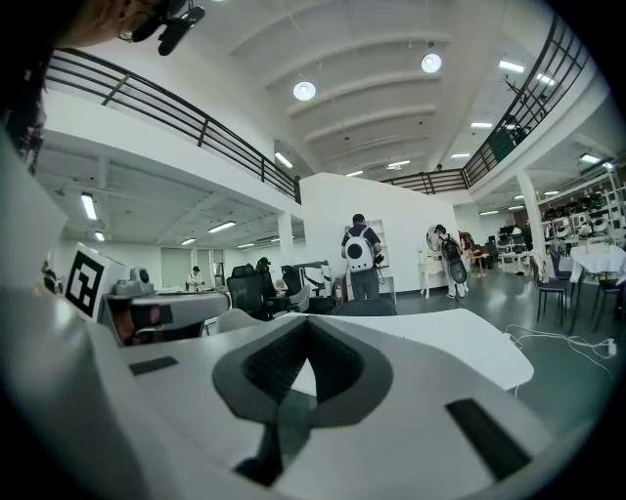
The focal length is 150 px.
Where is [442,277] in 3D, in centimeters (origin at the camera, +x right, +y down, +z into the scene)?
(311.4, 76.5, 275.5)

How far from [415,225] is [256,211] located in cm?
402.7

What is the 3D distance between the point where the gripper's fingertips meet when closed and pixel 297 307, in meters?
1.70

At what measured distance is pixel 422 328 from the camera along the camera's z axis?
549 millimetres

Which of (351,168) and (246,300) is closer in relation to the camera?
(246,300)

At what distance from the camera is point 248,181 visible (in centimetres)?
248.5

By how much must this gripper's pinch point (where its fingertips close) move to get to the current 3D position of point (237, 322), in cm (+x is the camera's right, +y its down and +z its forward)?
(-60.2, 58.8, 95.9)

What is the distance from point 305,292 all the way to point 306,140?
621.8cm

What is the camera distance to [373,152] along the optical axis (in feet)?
20.81

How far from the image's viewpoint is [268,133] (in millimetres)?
3620

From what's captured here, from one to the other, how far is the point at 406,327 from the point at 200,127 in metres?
3.47

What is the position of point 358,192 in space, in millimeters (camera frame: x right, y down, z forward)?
(1257, -1391, 3655)

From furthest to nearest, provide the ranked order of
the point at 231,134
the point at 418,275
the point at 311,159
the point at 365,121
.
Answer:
the point at 311,159
the point at 365,121
the point at 418,275
the point at 231,134

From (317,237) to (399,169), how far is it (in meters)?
7.05

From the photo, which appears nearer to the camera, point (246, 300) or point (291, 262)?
point (246, 300)

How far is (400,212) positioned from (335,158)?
514.0 centimetres

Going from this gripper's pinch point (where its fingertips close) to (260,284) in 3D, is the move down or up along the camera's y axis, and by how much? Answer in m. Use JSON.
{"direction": "down", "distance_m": 0.563}

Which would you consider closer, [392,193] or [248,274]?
[248,274]

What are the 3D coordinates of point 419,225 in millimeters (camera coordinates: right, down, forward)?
(2618, -496, 3076)

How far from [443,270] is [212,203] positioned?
503.8 centimetres

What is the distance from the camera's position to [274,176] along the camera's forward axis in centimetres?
363.5

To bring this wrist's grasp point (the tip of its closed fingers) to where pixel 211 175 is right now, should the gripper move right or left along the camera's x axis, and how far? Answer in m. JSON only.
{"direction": "left", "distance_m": 1.413}

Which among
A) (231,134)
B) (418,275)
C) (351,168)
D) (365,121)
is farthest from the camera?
(351,168)

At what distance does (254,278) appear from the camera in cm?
219.1

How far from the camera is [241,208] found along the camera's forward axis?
11.205 feet

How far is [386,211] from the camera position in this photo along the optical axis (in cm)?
336.8

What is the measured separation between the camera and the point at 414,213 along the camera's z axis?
313.1cm
